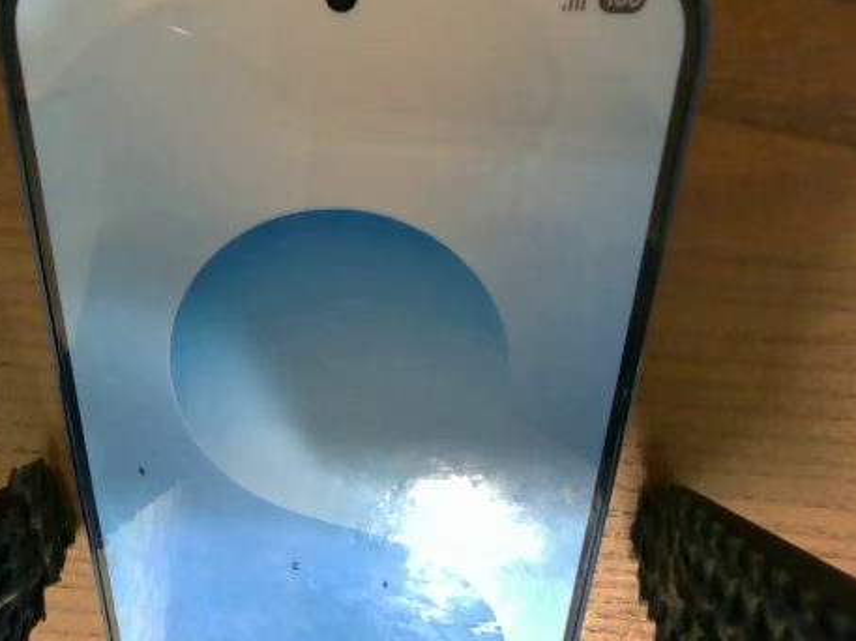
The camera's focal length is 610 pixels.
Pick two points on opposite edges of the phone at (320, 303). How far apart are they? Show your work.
True size ≈ 7.4 cm
Edge pixels: (47, 303), (649, 303)
Size in the image = 649 − 47 = 602 px
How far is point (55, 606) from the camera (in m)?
0.11
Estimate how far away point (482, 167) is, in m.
0.07
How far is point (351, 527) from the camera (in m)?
0.09
